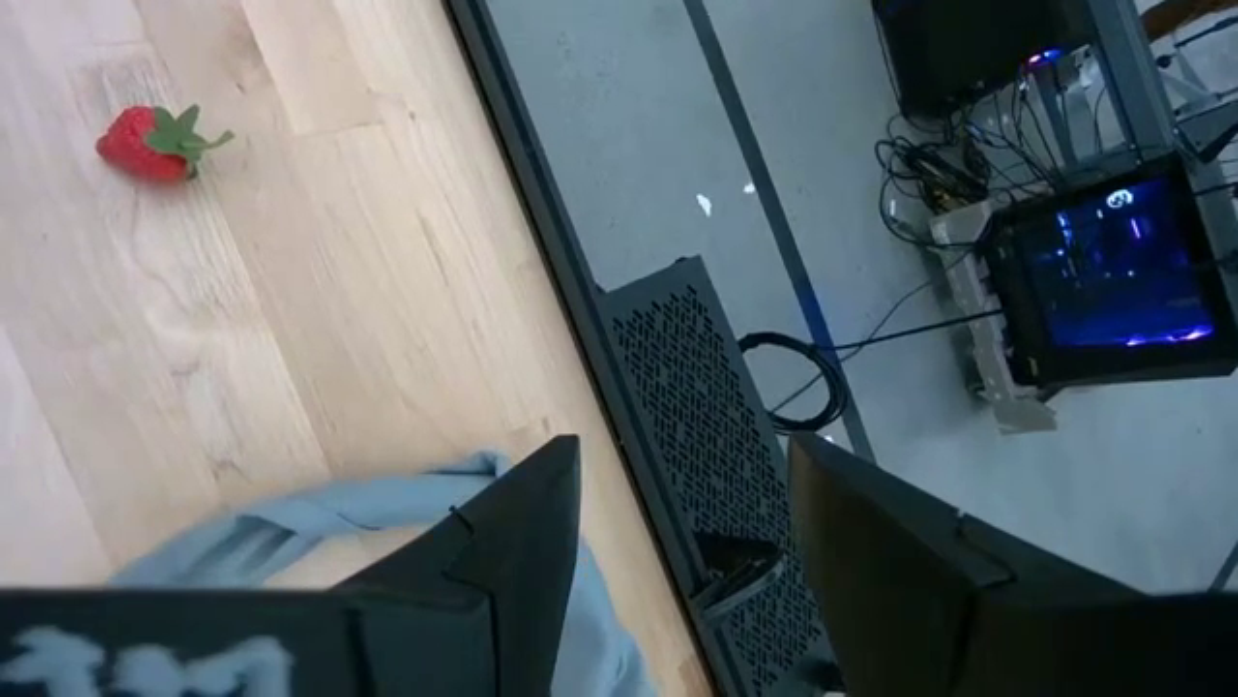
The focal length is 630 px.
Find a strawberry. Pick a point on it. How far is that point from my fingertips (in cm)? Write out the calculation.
Where the fingertips would meet: at (680, 459), depth ≈ 10.9 cm
Strawberry: at (151, 146), depth ≈ 28.1 cm
Ahead = object depth - fingertip depth = 28.1 - 10.9 = 17.2 cm
Right of the fingertips ≈ -22.2 cm
Down from the fingertips ≈ -11.2 cm
Straight-line distance = √(ahead² + right² + down²) = √(17.2² + (-22.2)² + (-11.2)²) = 30.2 cm
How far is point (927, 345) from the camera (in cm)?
202.3
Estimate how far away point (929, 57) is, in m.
2.08
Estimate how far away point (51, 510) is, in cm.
26.7
